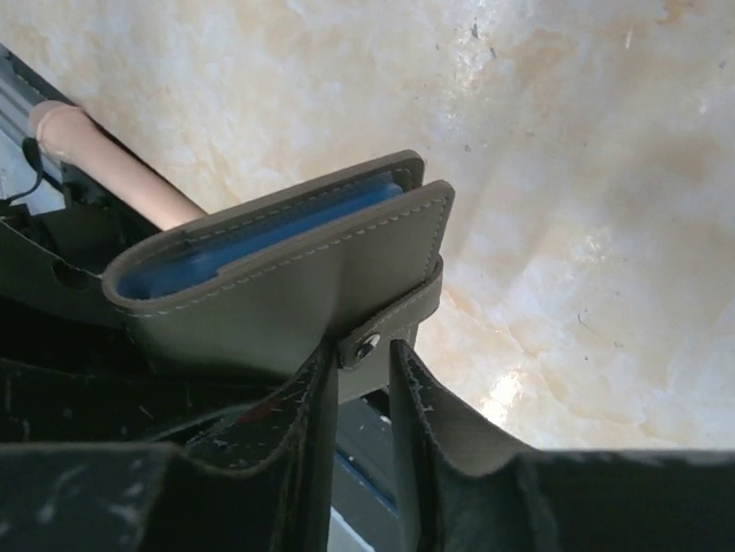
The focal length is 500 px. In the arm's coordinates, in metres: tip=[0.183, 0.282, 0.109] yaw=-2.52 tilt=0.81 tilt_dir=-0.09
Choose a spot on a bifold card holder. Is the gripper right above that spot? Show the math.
Bifold card holder: at (304, 269)
Where the gripper would land: (365, 348)
Error right in the picture ≈ 0.008 m (as if seen from straight overhead; perspective puts the point's pixel left of the landing spot)
Error up in the picture ≈ 0.036 m
Picture right, in the arm's axes = (cos(yaw), sin(yaw)) = (cos(-2.52), sin(-2.52)) = (-0.813, -0.582)
Picture up, in the arm's axes = (-sin(yaw), cos(yaw)) = (0.582, -0.813)
Move = error right * picture right + error up * picture up = 0.008 * (-0.813, -0.582) + 0.036 * (0.582, -0.813) = (0.014, -0.034) m
New position = tip + move = (0.183, 0.282) + (0.014, -0.034) = (0.197, 0.248) m
Length of the move = sqrt(0.014^2 + (-0.034)^2) = 0.037 m
Lined up (within 0.02 m)? 0.037 >= 0.02, so no
